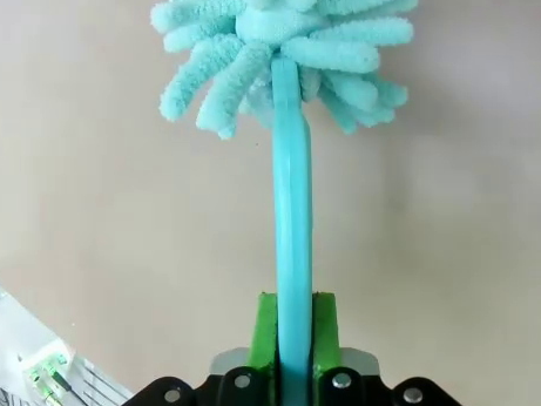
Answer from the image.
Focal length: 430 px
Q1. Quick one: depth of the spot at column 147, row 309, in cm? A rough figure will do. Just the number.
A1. 32

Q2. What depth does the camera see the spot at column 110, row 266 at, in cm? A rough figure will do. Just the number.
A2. 33

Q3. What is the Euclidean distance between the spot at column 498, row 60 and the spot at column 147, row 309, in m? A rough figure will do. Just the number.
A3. 0.30

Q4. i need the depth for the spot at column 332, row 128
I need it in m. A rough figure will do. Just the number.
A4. 0.24

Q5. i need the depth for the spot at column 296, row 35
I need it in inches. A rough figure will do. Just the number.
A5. 4

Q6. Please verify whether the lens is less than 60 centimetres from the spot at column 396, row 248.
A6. Yes.

